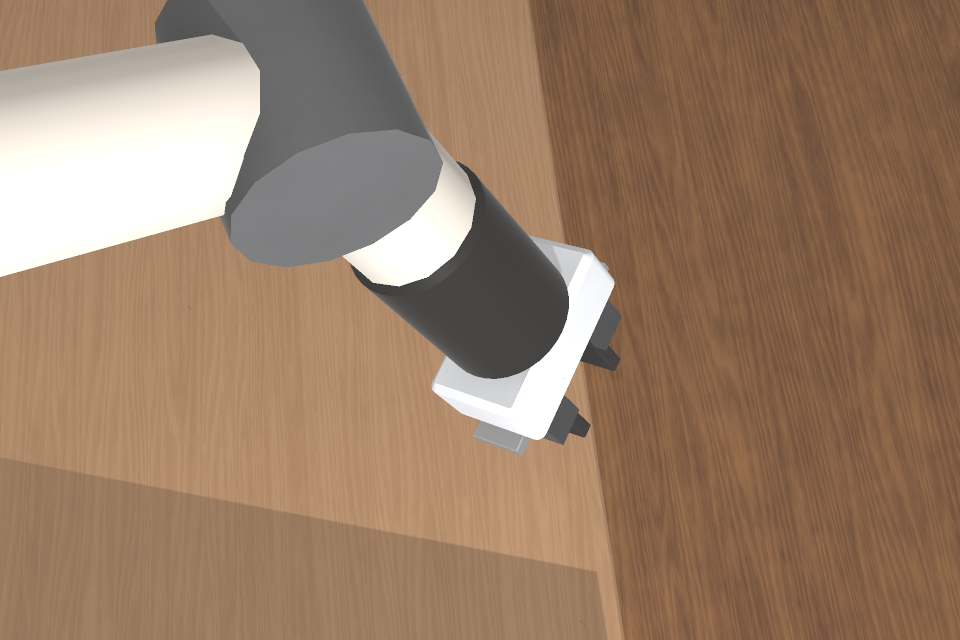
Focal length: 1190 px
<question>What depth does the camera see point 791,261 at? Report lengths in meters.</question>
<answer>Roughly 1.58m.</answer>
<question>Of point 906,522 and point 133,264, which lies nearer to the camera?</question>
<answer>Point 133,264 is closer to the camera.</answer>
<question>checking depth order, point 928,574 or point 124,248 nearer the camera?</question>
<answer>Point 124,248 is closer to the camera.</answer>
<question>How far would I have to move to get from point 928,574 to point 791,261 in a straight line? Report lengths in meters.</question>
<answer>Just about 0.43m.</answer>
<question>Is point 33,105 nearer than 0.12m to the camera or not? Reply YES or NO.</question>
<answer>NO.</answer>
